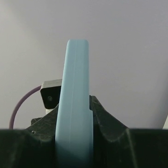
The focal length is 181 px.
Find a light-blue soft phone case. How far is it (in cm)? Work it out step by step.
Pixel: (75, 104)
Edge pixels: (59, 105), (89, 105)
Span in the image = 89 - 59 = 30 px
Physical span ≈ 1.4 cm
Distance from the camera = focal length * physical span / span in the image = 181 * 1.4 / 30 = 8.4 cm
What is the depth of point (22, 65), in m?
0.738
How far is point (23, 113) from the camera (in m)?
0.766
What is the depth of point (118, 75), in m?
0.753
